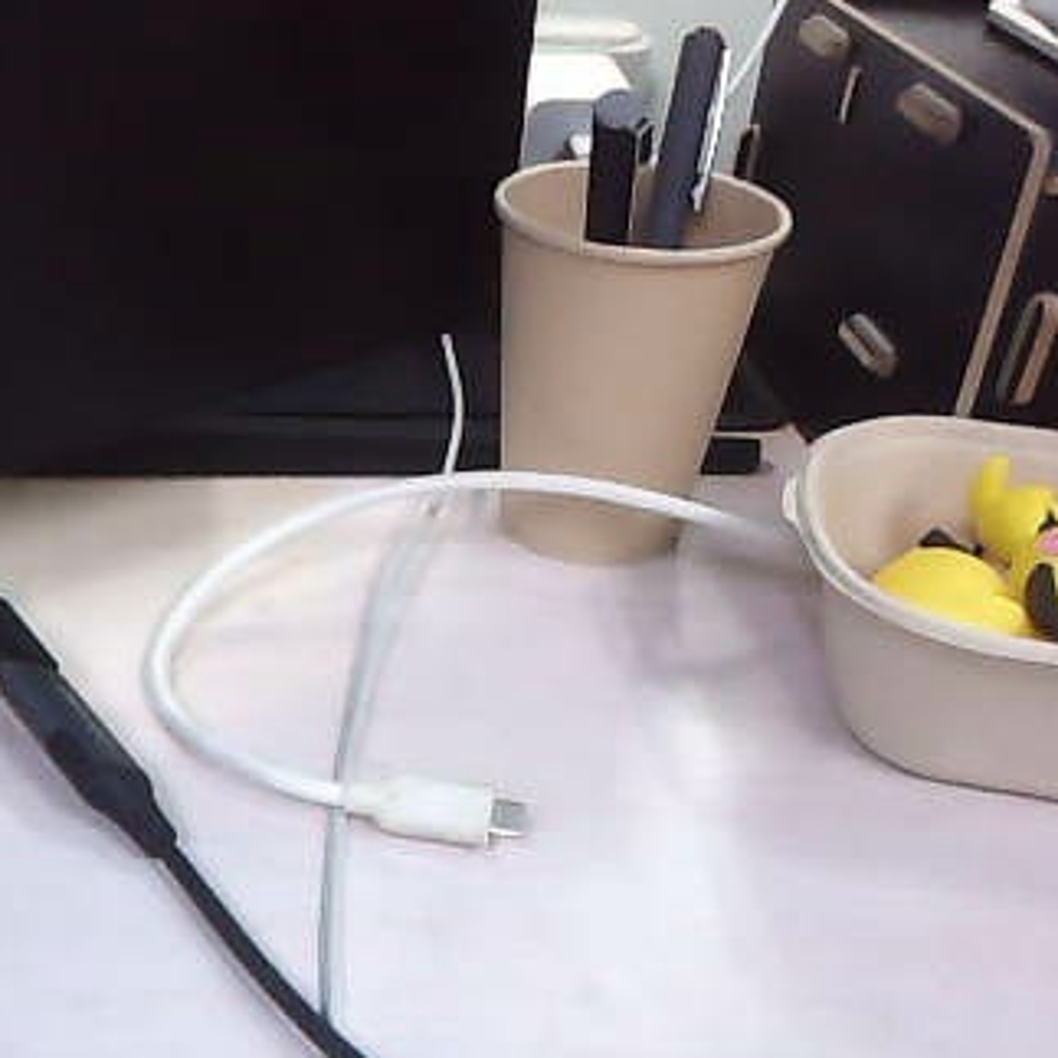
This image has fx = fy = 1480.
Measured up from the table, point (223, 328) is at 7 centimetres.
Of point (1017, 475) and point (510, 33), point (1017, 475) is lower.
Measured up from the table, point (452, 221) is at 8 centimetres.
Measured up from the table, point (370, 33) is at 13 centimetres.
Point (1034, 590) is 4 centimetres above the table.
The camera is 21 centimetres above the table.
